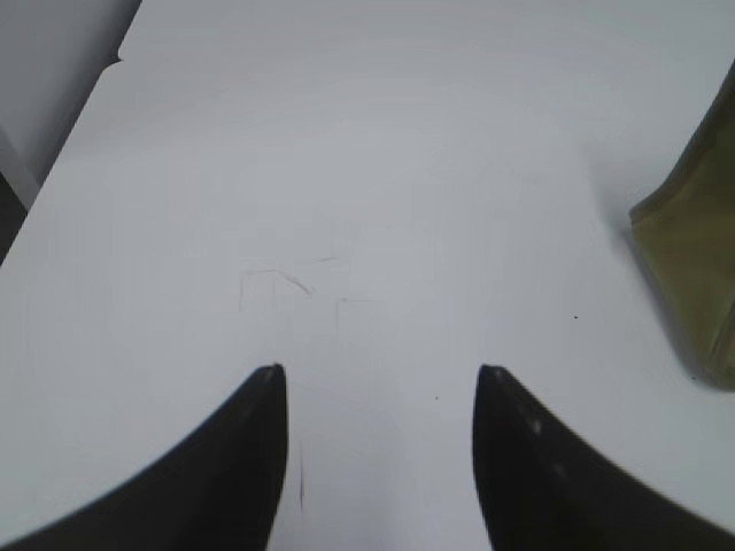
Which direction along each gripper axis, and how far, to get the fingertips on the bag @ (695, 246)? right 21.1 centimetres, down 5.2 centimetres, forward 25.5 centimetres
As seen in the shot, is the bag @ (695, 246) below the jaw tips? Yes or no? no
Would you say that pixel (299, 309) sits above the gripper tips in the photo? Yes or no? yes
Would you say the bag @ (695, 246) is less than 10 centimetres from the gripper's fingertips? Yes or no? no
